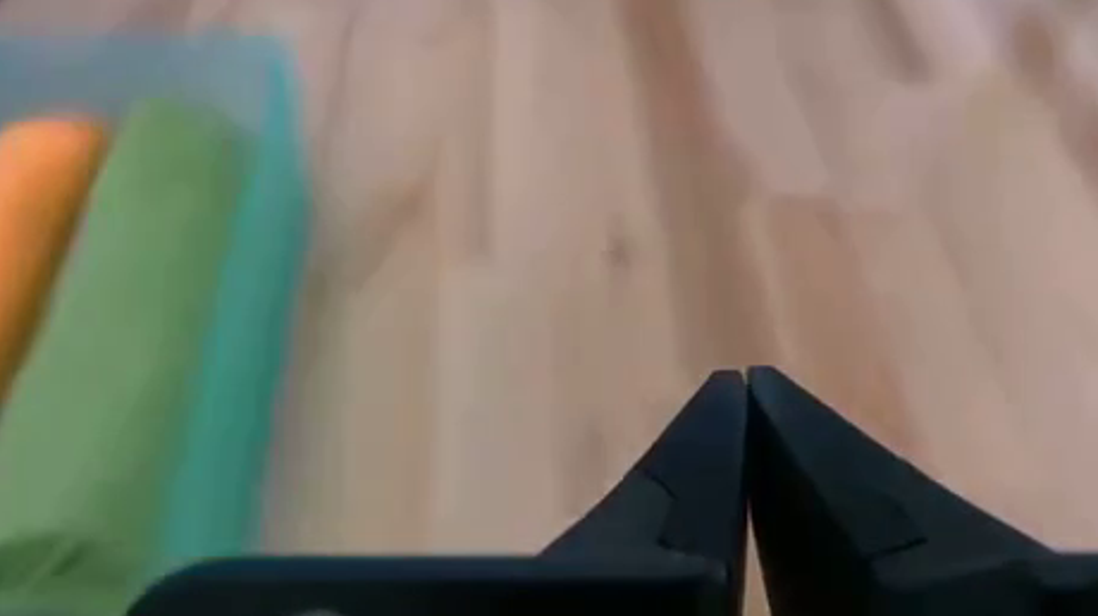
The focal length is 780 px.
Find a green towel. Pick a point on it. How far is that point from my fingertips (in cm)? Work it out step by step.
Where the fingertips would meet: at (739, 404), depth ≈ 11.0 cm
Green towel: at (58, 531), depth ≈ 18.7 cm
Ahead = object depth − fingertip depth = 18.7 − 11.0 = 7.7 cm
Right of the fingertips ≈ -15.9 cm
Down from the fingertips ≈ 4.5 cm
Total distance = √(ahead² + right² + down²) = √(7.7² + (-15.9)² + 4.5²) = 18.2 cm
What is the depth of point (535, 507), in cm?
25.5
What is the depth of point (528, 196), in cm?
34.0
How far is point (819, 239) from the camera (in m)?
0.34
